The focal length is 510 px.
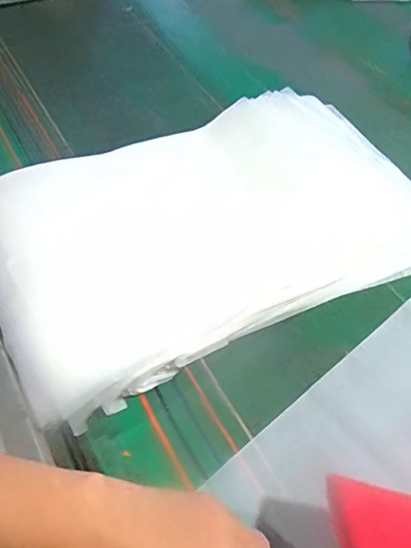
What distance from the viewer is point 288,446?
0.437 m

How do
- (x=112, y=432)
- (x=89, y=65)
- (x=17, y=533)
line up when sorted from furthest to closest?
1. (x=89, y=65)
2. (x=112, y=432)
3. (x=17, y=533)

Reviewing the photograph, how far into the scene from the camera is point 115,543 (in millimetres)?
291

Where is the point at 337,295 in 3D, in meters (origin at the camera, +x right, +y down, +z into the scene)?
(0.136, 0.022, 0.524)

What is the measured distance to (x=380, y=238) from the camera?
562mm

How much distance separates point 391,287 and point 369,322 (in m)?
0.056

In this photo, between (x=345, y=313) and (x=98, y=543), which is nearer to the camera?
(x=98, y=543)

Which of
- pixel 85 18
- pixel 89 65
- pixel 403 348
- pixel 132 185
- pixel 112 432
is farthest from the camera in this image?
pixel 89 65

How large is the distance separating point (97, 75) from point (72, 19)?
12.0cm

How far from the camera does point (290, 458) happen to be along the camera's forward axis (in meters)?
0.434

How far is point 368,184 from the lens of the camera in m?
0.587

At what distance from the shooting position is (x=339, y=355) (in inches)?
19.04

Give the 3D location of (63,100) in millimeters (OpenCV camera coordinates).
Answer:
(-325, -398, 1198)

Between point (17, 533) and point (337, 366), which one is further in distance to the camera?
point (337, 366)

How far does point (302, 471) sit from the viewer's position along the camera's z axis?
0.433 m

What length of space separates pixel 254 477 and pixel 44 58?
98.1 centimetres

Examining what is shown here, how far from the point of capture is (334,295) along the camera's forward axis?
0.524 metres

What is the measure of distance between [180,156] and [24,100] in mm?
697

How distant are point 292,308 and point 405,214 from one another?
0.611 ft

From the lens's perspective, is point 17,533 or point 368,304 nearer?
point 17,533

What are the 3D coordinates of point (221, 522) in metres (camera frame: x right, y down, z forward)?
(0.010, 0.157, 0.325)

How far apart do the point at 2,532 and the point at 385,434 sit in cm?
32.7

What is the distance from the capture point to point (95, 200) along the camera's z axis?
0.589 meters
